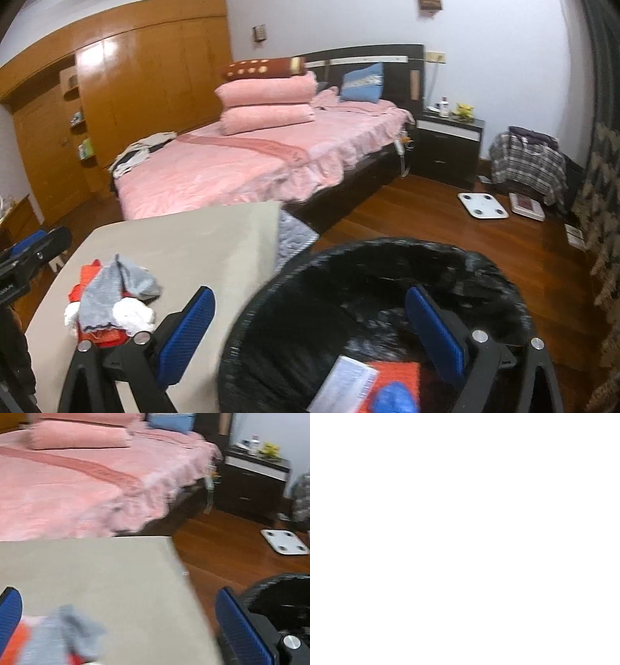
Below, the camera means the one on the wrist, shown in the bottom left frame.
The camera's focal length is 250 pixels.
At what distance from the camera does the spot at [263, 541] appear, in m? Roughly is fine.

1.58 m

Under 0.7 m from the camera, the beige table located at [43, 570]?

yep

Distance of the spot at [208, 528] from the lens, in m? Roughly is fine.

1.66 m

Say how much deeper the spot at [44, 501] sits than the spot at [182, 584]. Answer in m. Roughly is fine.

0.31 m

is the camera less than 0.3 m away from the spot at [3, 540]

nope

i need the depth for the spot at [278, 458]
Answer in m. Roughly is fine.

1.73 m

